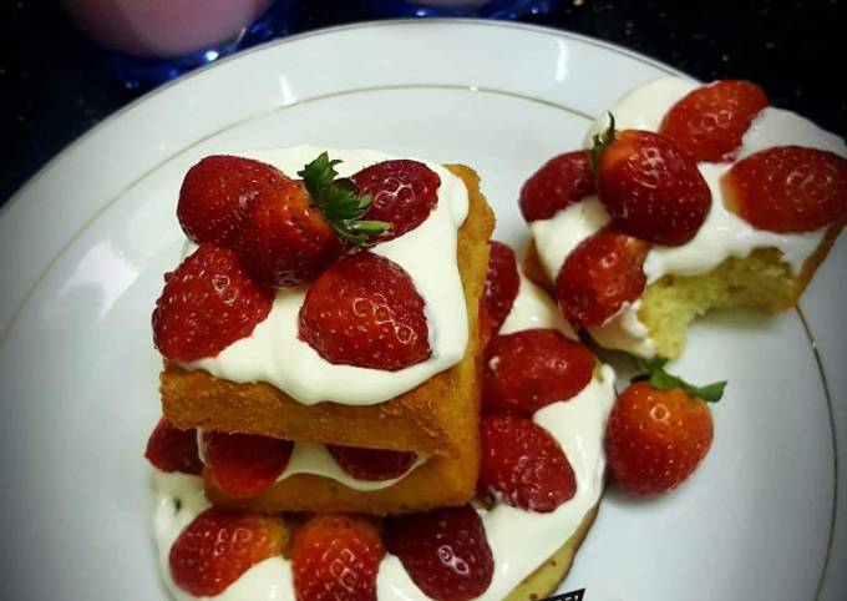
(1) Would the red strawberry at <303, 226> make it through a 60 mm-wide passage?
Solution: Yep
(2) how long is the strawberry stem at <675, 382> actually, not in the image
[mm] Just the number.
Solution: 25
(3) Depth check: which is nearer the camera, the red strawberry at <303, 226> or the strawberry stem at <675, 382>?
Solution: red strawberry
